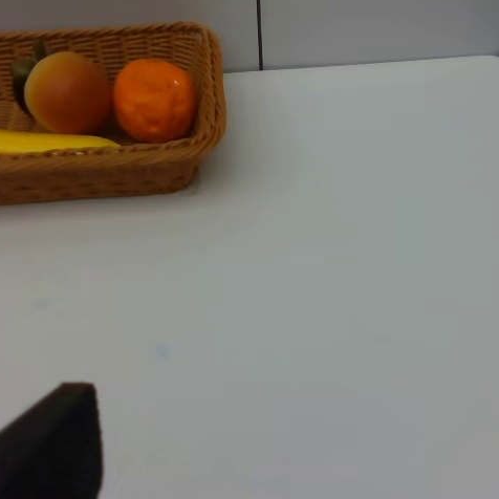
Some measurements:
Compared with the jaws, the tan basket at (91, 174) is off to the left.
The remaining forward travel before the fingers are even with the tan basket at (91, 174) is 14.2 inches.
